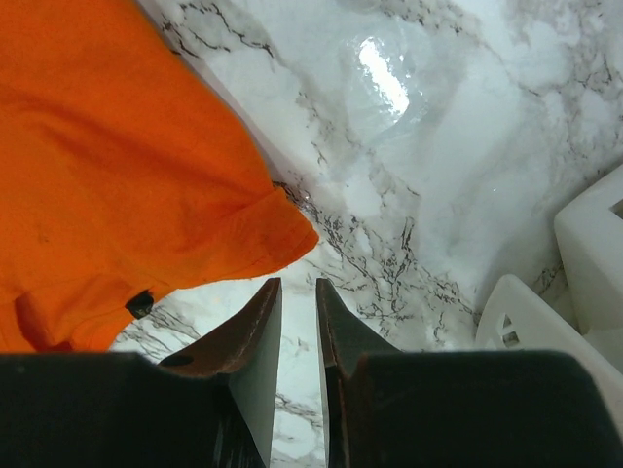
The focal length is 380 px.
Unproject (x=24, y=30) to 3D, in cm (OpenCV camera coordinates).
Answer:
(-10.4, -7.4, 13.6)

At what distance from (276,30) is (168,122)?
5.6 cm

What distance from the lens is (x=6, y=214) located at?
0.181m

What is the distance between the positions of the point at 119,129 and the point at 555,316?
0.207m

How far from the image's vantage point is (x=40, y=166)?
0.162 metres

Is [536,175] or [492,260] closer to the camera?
[536,175]

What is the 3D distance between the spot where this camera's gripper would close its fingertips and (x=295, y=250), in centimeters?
2.2

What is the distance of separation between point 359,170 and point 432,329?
13.1 cm

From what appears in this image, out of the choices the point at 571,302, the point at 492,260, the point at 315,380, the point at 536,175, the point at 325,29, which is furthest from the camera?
the point at 315,380

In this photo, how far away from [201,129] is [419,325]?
0.182 metres

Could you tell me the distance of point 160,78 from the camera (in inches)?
5.79

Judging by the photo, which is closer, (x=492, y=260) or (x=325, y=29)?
(x=325, y=29)

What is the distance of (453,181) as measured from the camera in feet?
0.626

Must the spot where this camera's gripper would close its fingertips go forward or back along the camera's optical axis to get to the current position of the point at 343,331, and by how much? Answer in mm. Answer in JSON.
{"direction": "back", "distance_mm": 57}

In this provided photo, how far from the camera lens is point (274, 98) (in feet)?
0.534

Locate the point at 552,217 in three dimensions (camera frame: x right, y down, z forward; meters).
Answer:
(0.130, -0.010, 0.207)

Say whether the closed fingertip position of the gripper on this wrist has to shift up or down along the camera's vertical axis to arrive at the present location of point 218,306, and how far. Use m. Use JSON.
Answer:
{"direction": "down", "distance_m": 0.023}

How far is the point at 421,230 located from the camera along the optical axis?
207mm

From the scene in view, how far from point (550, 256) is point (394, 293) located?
0.307 ft

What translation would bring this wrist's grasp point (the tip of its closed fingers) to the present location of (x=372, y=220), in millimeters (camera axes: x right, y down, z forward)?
(37, -28, 53)

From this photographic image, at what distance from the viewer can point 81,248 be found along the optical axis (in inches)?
7.60

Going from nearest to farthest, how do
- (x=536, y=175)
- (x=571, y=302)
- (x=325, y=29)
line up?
(x=325, y=29) → (x=536, y=175) → (x=571, y=302)

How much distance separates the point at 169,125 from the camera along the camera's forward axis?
0.509 feet

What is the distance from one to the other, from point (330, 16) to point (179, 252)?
4.42 inches

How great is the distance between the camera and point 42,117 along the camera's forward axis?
0.152 metres

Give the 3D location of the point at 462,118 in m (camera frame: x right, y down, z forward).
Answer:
(0.067, -0.053, 0.172)
